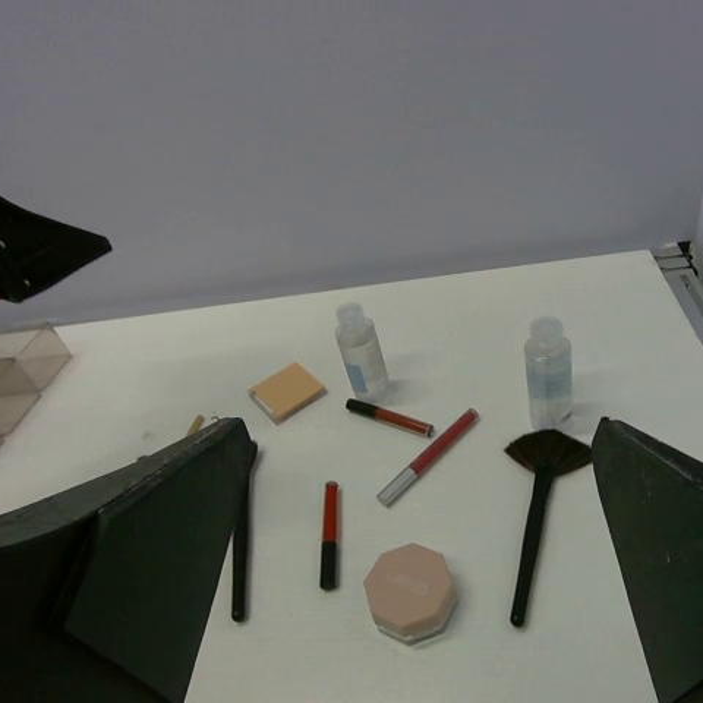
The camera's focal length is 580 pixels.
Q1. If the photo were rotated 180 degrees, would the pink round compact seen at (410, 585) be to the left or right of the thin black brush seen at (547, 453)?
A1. right

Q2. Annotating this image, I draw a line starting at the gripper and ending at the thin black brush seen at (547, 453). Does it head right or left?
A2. right

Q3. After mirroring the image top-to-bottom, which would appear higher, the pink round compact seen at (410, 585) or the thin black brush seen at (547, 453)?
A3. the pink round compact

